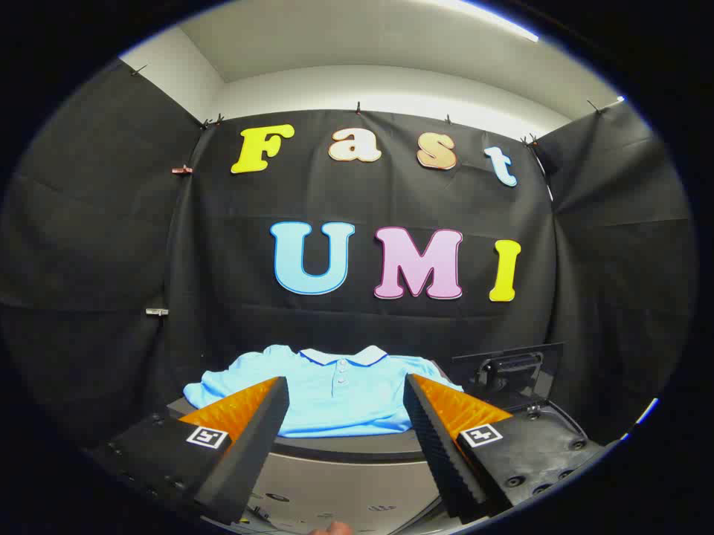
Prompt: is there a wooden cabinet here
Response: no

Prompt: Of the dark tabletop near x=343, y=446 and the point at x=231, y=218, which has the smaller depth?
Response: the dark tabletop near x=343, y=446

Prompt: In this picture, how far from the camera is the point at x=222, y=143?
Response: 35.8 inches

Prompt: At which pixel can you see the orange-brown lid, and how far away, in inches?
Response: orange-brown lid not found

Prompt: What depth would a depth sensor at the camera report for the point at x=464, y=326?
Response: 35.0 inches

Prompt: Locate the light blue polo shirt with one point.
Response: x=335, y=393

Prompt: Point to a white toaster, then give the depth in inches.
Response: not in this picture

